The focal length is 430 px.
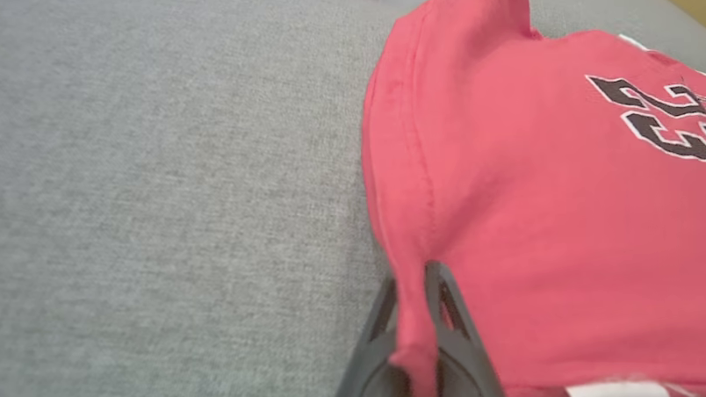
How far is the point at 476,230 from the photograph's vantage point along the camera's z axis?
13.1cm

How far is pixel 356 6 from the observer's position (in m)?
0.299

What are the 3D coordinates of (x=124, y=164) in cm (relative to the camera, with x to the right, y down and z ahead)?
(-6.8, -1.0, 14.2)

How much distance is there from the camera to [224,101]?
0.574ft

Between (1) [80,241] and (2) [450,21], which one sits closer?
(1) [80,241]

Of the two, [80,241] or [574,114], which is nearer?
[80,241]

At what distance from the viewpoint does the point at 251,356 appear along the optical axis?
102 mm

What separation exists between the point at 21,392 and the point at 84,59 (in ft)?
0.440

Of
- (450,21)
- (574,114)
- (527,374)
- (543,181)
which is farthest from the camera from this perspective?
(450,21)

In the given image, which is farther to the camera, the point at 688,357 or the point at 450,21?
the point at 450,21

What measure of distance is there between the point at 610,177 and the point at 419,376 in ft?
0.432

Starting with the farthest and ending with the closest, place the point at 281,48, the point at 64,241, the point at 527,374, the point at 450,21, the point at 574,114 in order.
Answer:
1. the point at 450,21
2. the point at 281,48
3. the point at 574,114
4. the point at 64,241
5. the point at 527,374

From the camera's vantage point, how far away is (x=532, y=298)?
0.371 ft

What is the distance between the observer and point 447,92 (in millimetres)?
183

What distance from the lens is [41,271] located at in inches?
4.43

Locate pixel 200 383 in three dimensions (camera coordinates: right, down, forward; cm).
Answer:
(-3.4, 4.1, 9.7)

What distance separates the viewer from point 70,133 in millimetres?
150

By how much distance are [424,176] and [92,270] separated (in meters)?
0.092

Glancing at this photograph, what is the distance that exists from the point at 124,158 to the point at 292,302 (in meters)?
0.073

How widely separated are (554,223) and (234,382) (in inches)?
4.17

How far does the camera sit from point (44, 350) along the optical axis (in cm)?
9.9

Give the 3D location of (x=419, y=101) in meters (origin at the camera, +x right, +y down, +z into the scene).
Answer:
(0.027, -0.039, 0.175)

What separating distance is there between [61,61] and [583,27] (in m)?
0.538
